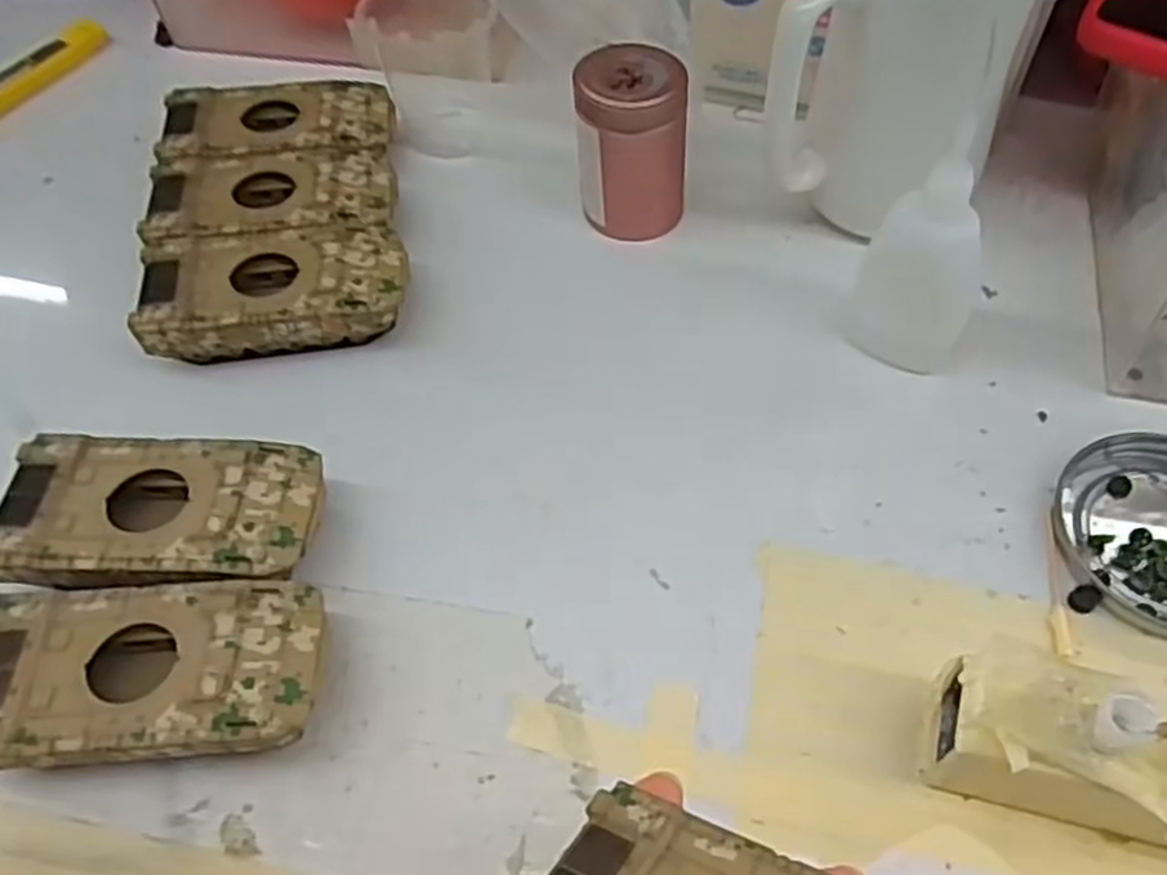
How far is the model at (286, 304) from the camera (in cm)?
35.5
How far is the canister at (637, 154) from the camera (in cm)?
38.0
